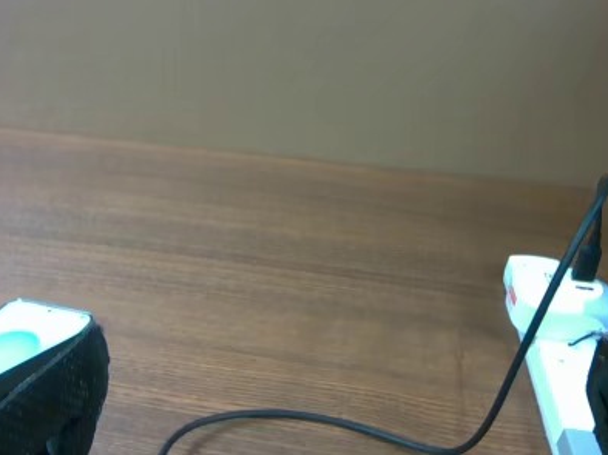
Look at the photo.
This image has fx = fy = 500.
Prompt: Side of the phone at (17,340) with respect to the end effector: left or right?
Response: left

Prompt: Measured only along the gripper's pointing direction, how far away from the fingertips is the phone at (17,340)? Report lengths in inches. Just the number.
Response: 7.0

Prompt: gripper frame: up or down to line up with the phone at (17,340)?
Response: down

